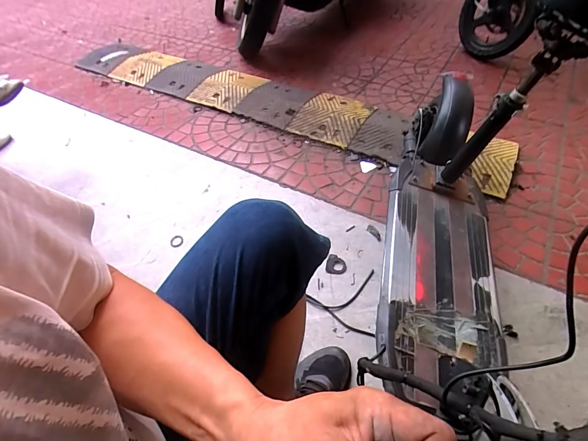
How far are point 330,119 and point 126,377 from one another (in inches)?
43.74

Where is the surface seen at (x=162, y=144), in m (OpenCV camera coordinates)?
(-0.479, -0.277, 1.238)

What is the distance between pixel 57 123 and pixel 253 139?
87.0cm

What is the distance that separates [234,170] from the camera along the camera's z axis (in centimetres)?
111.1

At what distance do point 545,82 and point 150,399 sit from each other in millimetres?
1793

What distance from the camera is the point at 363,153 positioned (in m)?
1.138

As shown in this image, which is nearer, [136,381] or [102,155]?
[136,381]

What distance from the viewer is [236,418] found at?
0.236 meters

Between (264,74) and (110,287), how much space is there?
1388 millimetres

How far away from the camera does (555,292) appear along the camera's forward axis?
784mm

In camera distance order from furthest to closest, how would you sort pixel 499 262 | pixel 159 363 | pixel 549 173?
pixel 549 173 > pixel 499 262 > pixel 159 363

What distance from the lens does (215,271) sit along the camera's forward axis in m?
0.397

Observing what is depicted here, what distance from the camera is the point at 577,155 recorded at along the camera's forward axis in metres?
1.103

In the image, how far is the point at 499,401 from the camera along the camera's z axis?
0.409 m

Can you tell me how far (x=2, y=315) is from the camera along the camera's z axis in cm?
20.3

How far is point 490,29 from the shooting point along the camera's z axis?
5.142 ft

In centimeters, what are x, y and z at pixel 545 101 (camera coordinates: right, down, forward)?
(99.4, -47.4, 134.9)

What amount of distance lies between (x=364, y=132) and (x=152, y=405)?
3.560 ft

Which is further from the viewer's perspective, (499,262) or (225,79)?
(225,79)

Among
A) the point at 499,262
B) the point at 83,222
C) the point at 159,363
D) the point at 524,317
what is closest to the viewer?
the point at 159,363

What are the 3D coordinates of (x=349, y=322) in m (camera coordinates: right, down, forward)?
(0.129, 0.238, 0.794)

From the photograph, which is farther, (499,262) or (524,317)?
(499,262)

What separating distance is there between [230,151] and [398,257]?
28.84 inches
